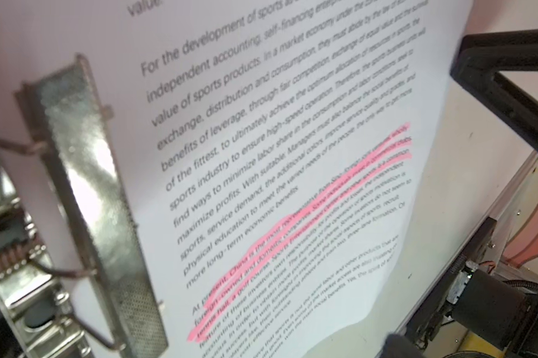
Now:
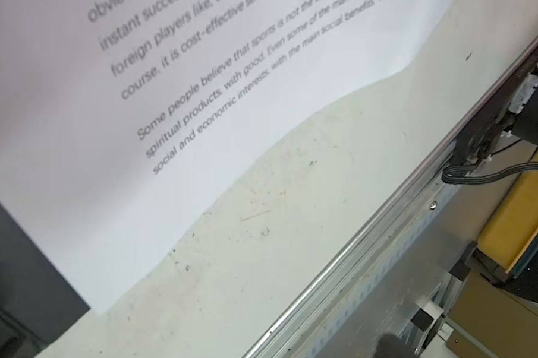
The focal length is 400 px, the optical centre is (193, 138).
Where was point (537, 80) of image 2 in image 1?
[466, 277]
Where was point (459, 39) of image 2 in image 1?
[405, 270]
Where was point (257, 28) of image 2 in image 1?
[279, 326]
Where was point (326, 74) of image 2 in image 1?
[316, 330]
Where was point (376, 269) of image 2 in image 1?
out of view
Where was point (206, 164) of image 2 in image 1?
out of view
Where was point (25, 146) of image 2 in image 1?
out of view
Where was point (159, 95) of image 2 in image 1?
out of view
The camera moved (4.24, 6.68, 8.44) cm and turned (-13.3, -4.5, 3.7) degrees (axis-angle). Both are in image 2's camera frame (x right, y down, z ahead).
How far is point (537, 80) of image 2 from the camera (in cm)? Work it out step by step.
Match in image 1: (466, 277)
Lens distortion: small, but non-square pixels can throw off triangulation
Estimated depth: about 36.2 cm
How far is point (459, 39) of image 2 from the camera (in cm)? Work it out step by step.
Match in image 1: (405, 270)
Lens distortion: small, but non-square pixels can throw off triangulation
Estimated depth: about 23.5 cm
